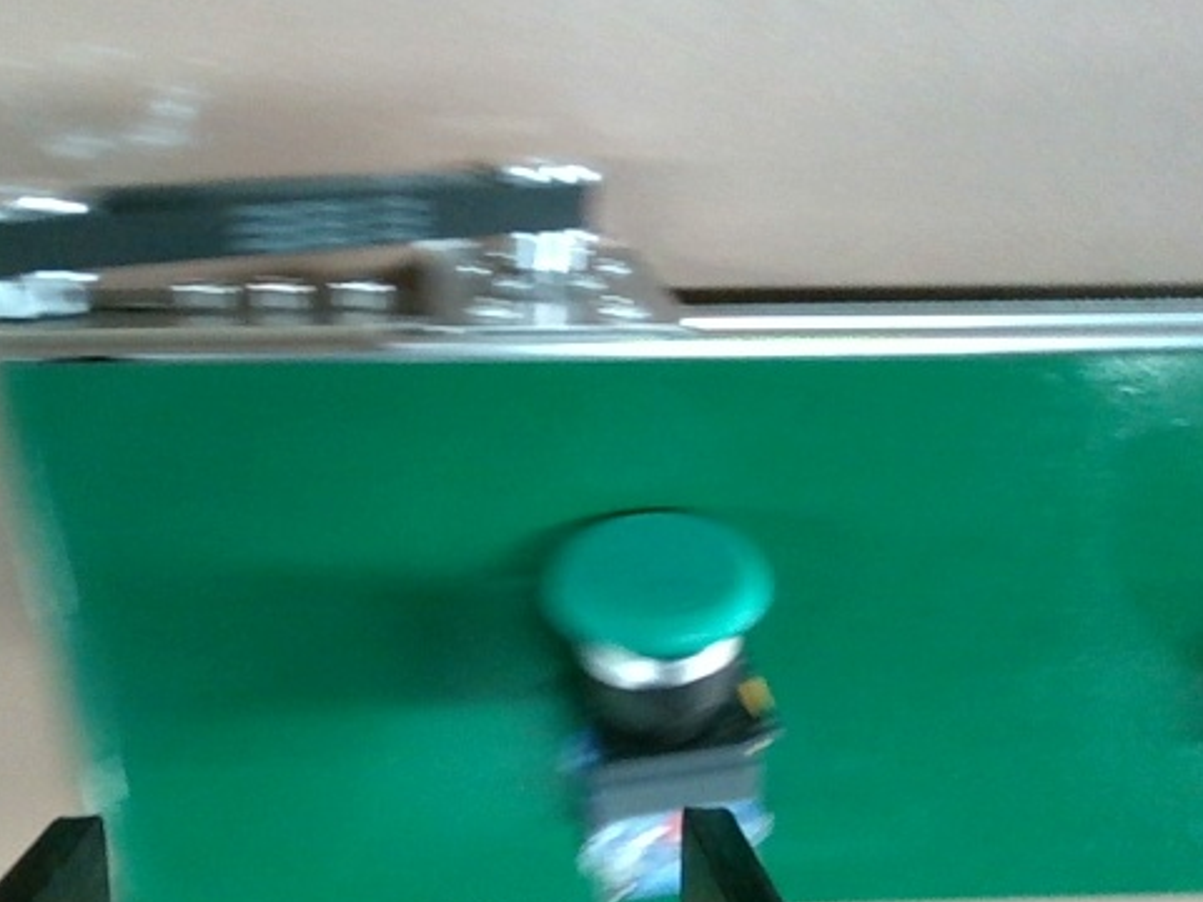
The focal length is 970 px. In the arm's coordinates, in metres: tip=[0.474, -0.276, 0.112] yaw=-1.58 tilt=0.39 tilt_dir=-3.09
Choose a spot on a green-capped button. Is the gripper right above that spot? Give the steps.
Green-capped button: at (657, 585)
Going straight down, the gripper lands at: (406, 654)
Offset right in the image ≈ 0.050 m
Offset up in the image ≈ 0.023 m
Image right, in the arm's axes = (cos(yaw), sin(yaw)) = (cos(-1.58), sin(-1.58)) = (-0.009, -1.000)
Image up, in the arm's axes = (-sin(yaw), cos(yaw)) = (1.000, -0.009)
Move = offset right * image right + offset up * image up = 0.050 * (-0.009, -1.000) + 0.023 * (1.000, -0.009) = (0.023, -0.050) m
Target = tip + move = (0.474, -0.276) + (0.023, -0.050) = (0.497, -0.326) m
Length of the move = sqrt(0.023^2 + (-0.050)^2) = 0.055 m
Lined up (within 0.02 m)? 0.055 >= 0.02, so no
